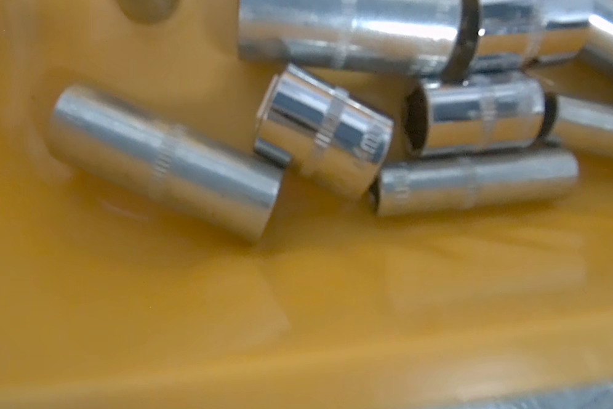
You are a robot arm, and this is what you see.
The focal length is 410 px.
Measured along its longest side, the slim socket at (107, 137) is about 4.7 cm.
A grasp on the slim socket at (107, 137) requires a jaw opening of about 1.5 cm.
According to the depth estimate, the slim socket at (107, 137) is 8.1 cm from the camera.
